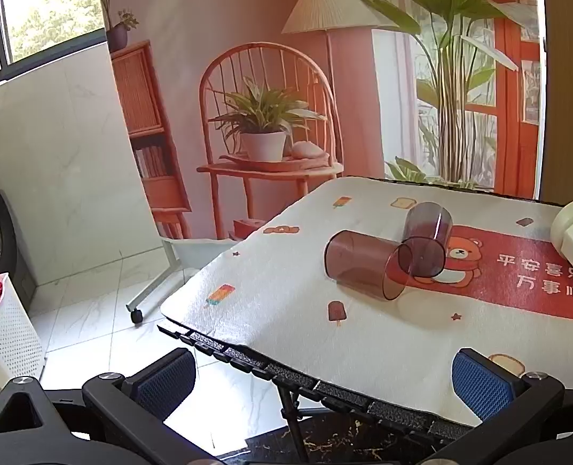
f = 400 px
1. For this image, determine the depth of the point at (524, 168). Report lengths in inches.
32.1
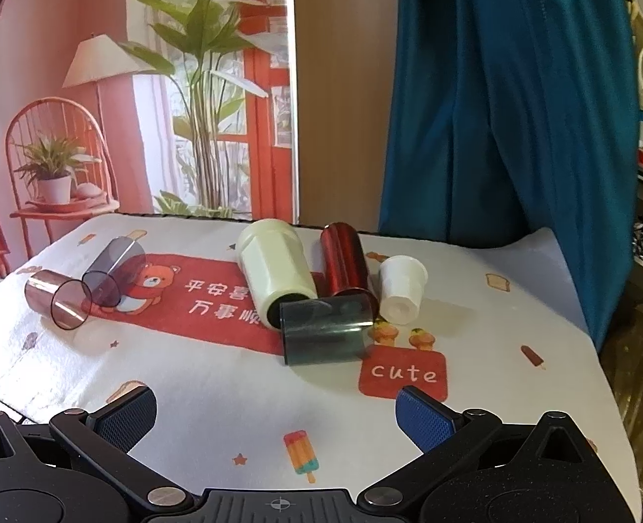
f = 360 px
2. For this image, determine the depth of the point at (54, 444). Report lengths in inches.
2.6
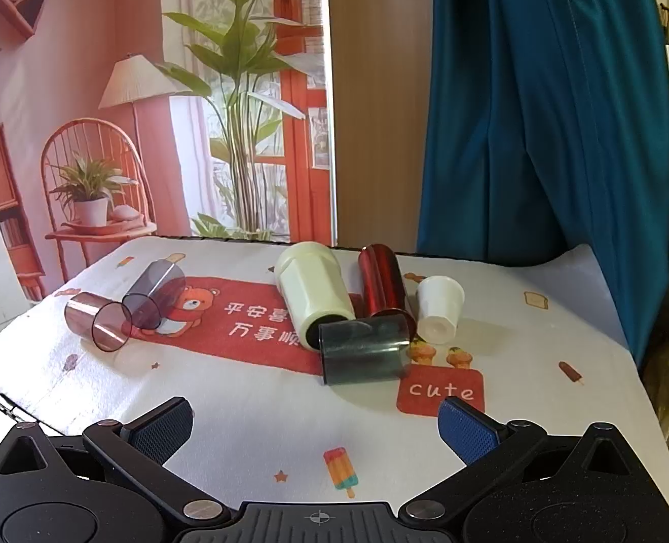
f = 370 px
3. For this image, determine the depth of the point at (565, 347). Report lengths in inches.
17.2
